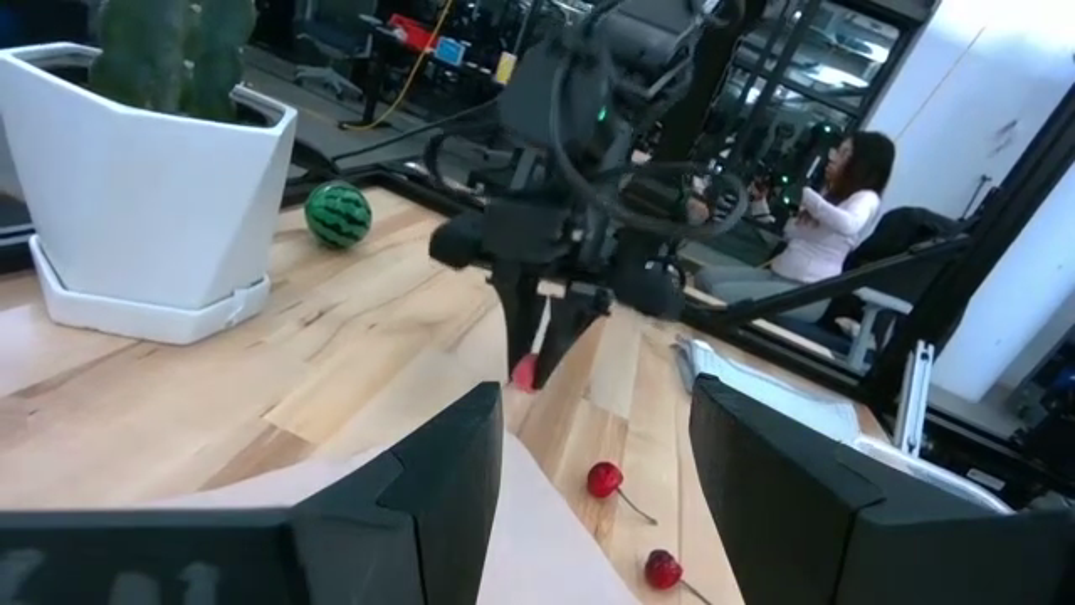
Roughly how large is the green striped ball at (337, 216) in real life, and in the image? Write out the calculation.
Physical span: about 6.3 cm
Endpoints: (337, 182), (337, 247)
Span in pixels = 247 - 182 = 65 px
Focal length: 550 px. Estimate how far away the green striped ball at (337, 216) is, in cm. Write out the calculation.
Distance = focal length * physical span / span in pixels = 550 * 6.3 / 65 = 53.3 cm
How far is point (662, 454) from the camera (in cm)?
43.3
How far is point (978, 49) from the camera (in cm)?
347.4
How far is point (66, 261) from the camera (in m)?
0.30
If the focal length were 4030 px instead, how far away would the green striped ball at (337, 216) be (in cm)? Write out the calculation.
Distance = focal length * physical span / span in pixels = 4030 * 6.3 / 65 = 390.6 cm
